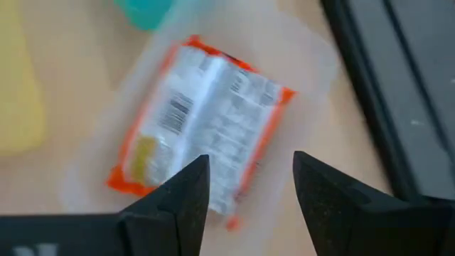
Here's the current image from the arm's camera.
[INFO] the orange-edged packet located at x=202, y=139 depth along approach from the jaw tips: 6 cm
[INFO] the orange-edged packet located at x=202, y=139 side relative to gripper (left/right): Left
